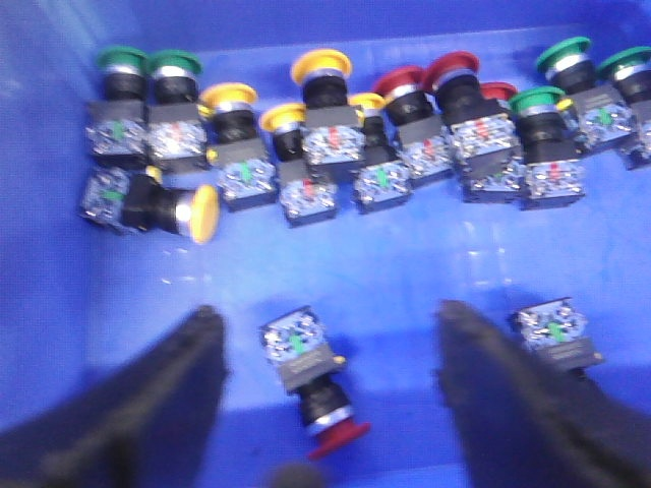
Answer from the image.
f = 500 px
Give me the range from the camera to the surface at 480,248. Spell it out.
thirty-four centimetres
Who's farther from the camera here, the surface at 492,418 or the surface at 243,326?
the surface at 243,326
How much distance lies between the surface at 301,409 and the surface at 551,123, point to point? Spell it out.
twenty-four centimetres
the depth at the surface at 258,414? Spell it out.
thirty centimetres
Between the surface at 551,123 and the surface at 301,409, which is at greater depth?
the surface at 551,123
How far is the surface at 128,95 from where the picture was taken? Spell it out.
thirty-three centimetres
